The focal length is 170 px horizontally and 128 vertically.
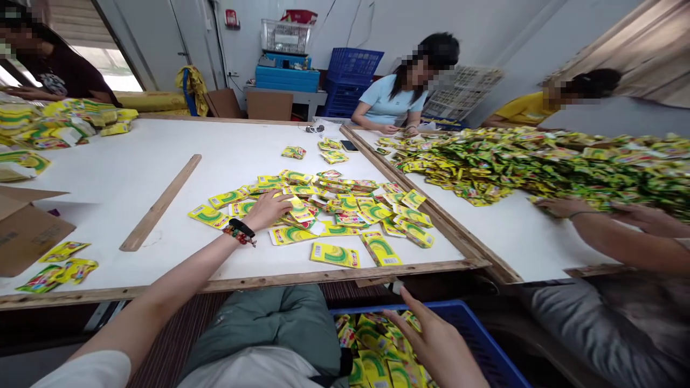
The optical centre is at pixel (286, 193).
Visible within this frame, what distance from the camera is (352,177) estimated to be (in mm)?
708

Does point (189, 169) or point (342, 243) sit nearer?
point (342, 243)

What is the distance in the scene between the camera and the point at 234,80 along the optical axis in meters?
2.37

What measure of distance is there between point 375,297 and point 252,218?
100.8 cm

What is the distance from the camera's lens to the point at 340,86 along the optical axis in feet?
6.80

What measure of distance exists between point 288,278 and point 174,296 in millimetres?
196

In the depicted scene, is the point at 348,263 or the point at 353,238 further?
the point at 353,238

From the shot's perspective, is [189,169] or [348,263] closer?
[348,263]

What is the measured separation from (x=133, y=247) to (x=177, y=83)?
1.93m

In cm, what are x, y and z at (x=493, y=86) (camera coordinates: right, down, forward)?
(282.9, -194.7, 230.7)

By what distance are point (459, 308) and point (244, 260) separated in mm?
784

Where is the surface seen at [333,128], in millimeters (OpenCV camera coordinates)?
(298, -564, 1091)

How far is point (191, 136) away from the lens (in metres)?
0.87

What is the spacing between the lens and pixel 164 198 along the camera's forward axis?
19.58 inches

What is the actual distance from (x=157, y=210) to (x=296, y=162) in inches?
21.67

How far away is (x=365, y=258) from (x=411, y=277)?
0.86 metres

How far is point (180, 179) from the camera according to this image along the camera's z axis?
0.57 metres

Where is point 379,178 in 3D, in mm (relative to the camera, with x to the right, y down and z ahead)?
(395, -86, 719)

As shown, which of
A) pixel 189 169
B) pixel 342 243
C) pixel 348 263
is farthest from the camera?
pixel 189 169

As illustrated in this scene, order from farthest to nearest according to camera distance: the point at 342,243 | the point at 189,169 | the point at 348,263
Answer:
1. the point at 189,169
2. the point at 342,243
3. the point at 348,263

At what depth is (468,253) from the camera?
45.4 cm

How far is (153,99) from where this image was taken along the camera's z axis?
1.62 m

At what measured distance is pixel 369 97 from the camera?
1.09m
